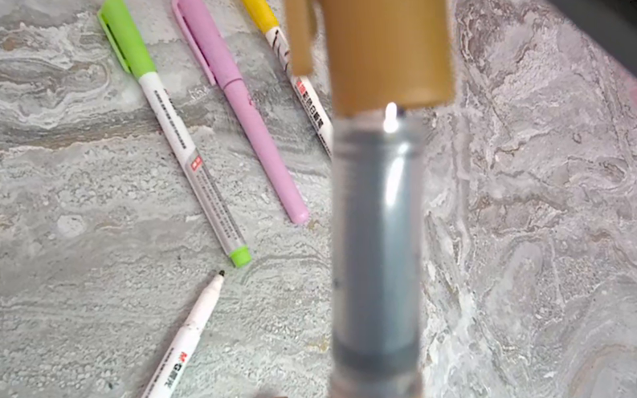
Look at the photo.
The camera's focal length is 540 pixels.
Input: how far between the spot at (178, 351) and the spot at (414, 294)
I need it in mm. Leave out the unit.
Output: 198
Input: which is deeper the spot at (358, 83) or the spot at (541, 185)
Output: spot at (541, 185)
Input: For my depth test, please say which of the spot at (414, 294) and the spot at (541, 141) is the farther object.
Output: spot at (541, 141)
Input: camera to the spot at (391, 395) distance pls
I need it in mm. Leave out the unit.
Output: 62
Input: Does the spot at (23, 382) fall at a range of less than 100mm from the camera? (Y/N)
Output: N
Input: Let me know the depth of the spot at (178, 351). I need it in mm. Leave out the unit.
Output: 240
